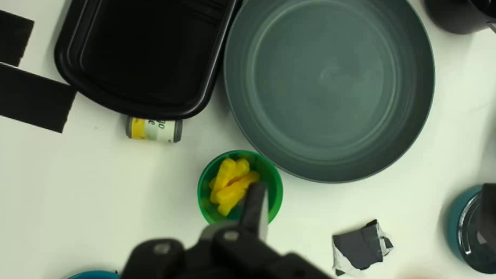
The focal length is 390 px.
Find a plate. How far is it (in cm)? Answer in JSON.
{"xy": [326, 74], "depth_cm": 47.6}
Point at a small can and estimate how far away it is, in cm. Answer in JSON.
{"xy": [155, 129], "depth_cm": 40.6}
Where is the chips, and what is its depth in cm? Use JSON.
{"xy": [226, 181], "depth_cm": 39.0}
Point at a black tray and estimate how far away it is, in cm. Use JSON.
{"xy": [138, 37], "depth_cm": 42.1}
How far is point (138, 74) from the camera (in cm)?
42.1
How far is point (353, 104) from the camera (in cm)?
48.4
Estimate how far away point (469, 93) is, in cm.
53.1
